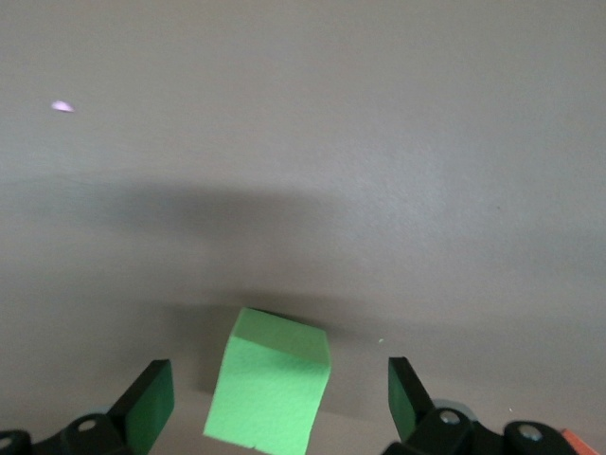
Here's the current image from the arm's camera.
At what distance from the camera does the green block near (275, 373) appear in inches? Round it.
~8 in
To get the tool pointing straight at the green block near (275, 373), which way do I go and by how much in inches? Round it.
Left: 0 in, down: 1 in
